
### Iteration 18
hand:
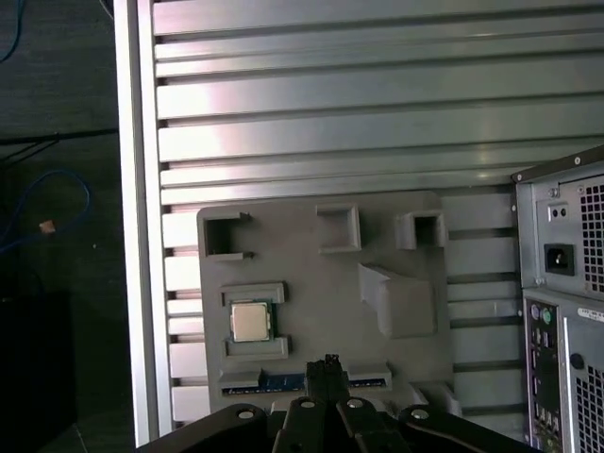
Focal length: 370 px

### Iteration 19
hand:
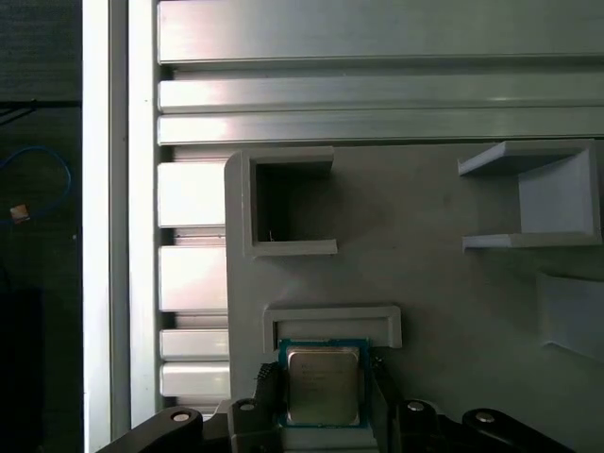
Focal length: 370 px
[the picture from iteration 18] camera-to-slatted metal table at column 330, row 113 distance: 344 mm
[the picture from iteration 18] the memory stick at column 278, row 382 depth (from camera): 320 mm
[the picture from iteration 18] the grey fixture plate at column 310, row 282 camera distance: 333 mm
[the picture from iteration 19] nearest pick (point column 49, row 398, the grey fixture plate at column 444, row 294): the grey fixture plate at column 444, row 294
